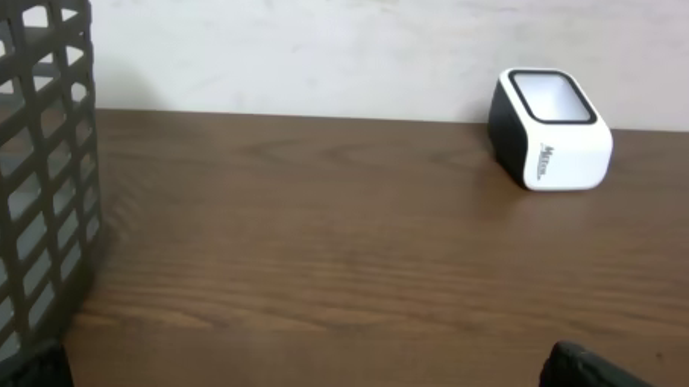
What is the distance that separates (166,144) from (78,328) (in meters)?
0.255

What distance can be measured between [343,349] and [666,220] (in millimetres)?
339

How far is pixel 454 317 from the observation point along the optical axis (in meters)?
0.338

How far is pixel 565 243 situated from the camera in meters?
0.421

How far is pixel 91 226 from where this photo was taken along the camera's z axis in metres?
0.318

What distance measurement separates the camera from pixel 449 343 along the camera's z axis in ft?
1.045

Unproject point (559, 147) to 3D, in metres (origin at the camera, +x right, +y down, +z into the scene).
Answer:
(0.199, -0.042, 0.474)

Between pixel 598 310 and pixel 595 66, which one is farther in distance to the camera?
pixel 595 66

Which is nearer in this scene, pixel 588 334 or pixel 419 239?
pixel 588 334

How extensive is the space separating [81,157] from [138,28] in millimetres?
309

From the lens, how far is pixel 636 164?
0.559 metres

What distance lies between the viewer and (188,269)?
0.354m

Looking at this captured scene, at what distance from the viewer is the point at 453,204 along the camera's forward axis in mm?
460

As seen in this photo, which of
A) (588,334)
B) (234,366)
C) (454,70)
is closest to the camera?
(234,366)

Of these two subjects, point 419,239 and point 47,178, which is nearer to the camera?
point 47,178

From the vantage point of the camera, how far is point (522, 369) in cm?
30.7

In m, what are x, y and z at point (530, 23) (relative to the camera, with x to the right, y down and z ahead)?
(0.209, -0.193, 0.574)

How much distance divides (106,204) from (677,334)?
442mm

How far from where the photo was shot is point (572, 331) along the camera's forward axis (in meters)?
0.337

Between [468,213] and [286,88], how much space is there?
0.878 ft

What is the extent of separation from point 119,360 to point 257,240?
0.460ft

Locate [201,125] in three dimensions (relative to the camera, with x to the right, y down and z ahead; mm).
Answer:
(-167, -79, 562)

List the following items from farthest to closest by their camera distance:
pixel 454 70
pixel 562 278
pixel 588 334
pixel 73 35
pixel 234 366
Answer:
pixel 454 70 > pixel 562 278 > pixel 588 334 > pixel 234 366 > pixel 73 35
